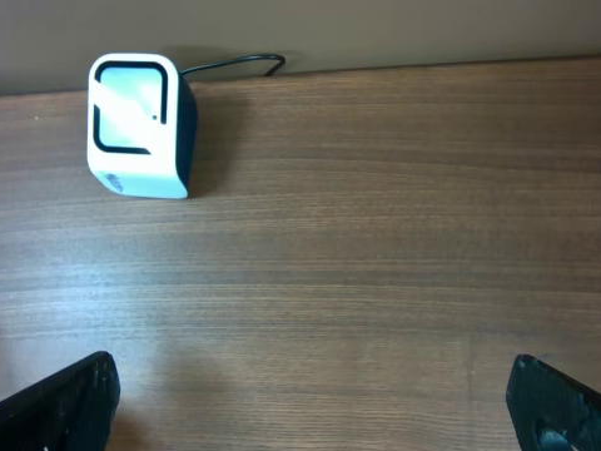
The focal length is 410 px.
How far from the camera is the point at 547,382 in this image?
0.078 metres

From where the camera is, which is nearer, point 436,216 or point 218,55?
point 436,216

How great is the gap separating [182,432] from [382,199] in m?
0.292

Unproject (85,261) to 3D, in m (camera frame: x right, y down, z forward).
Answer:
(-0.224, 0.037, 0.429)

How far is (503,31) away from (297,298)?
0.339 metres

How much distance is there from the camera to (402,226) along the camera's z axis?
1.321 feet

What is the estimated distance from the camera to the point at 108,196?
0.446m

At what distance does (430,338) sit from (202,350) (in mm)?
216

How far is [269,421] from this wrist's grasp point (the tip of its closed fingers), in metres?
0.310

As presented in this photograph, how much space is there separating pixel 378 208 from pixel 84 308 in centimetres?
31.5

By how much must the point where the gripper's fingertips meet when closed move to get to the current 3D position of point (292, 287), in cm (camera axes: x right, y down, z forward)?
(-1.0, 2.6, 30.4)

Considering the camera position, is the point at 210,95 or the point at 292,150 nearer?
the point at 292,150

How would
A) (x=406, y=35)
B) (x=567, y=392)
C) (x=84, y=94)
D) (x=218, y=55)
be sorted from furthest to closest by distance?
(x=84, y=94) > (x=218, y=55) > (x=406, y=35) > (x=567, y=392)

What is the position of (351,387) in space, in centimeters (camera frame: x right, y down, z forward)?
(4.7, 14.8, 36.9)

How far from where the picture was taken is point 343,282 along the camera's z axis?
15.53 inches

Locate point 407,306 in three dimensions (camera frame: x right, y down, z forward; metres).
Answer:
(0.102, 0.076, 0.382)

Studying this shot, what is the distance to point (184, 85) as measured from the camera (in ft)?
1.303

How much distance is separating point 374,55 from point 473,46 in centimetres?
10.4

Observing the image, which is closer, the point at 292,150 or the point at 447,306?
the point at 447,306

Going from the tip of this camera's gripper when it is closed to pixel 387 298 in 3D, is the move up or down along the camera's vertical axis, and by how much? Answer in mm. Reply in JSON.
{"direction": "down", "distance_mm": 35}

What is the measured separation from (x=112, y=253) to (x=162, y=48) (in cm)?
22.4

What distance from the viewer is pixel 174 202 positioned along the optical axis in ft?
1.431

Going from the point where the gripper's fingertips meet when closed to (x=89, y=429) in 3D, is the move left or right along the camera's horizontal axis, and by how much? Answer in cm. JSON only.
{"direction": "left", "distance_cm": 4.7}

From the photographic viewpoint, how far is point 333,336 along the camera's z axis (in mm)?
382

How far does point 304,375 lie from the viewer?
37.6 centimetres

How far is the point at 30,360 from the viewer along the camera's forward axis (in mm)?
408

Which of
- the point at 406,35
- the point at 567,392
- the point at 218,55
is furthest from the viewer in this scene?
the point at 218,55
